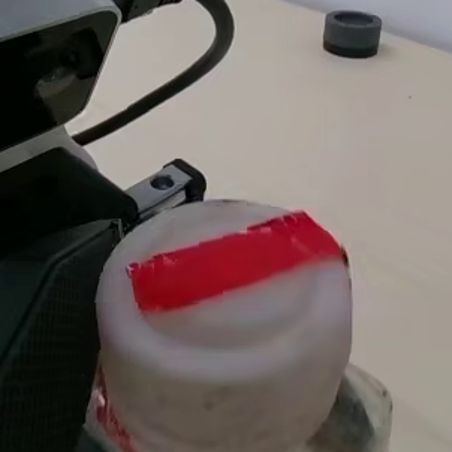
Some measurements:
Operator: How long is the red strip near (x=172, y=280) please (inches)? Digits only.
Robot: 1.3
